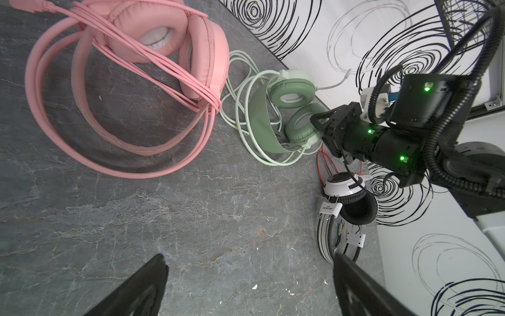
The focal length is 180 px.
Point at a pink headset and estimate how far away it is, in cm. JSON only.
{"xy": [137, 31], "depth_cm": 18.8}
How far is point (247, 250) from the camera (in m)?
0.30
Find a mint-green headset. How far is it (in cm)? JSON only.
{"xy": [286, 90], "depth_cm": 38.4}
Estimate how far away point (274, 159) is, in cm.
39.4
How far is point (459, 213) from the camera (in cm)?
59.7
